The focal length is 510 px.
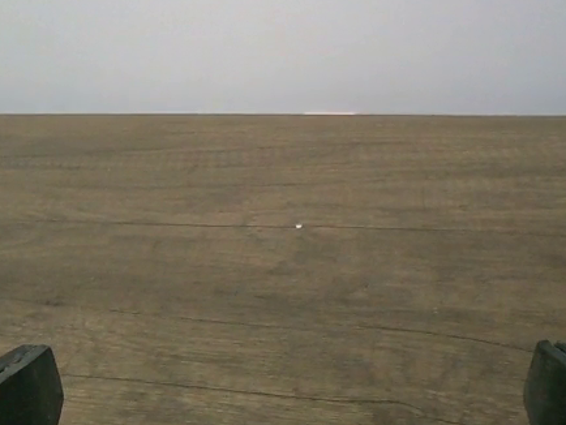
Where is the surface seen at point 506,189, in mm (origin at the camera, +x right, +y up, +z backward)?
(155, 16, -350)

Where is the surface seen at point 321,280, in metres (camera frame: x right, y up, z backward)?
(0.022, -0.038, -0.289)

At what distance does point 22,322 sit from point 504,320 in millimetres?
251

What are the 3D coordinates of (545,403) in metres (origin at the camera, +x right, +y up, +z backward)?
(0.050, -0.036, -0.097)

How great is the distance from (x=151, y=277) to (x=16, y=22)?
1.093 ft

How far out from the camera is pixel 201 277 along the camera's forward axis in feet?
0.970

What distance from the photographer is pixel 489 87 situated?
18.37 inches

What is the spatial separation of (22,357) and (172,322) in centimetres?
18.0

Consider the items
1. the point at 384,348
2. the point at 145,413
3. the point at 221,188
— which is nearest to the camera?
the point at 145,413

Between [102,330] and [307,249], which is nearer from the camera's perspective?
[102,330]

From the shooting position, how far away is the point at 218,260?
1.007 feet

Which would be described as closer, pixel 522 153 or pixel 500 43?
pixel 522 153

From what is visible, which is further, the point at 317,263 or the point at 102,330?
the point at 317,263

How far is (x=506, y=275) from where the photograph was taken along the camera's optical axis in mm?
283

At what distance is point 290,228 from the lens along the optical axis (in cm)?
32.8

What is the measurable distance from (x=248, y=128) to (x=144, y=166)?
3.90 inches

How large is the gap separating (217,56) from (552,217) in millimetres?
317

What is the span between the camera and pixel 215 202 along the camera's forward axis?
1.170ft

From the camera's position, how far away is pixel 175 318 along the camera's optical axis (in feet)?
0.887

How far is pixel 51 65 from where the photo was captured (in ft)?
1.634

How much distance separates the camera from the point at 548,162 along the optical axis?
0.376 metres

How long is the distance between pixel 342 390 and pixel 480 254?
0.125 meters

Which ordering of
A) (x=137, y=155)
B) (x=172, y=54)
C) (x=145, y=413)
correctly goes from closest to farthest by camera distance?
1. (x=145, y=413)
2. (x=137, y=155)
3. (x=172, y=54)
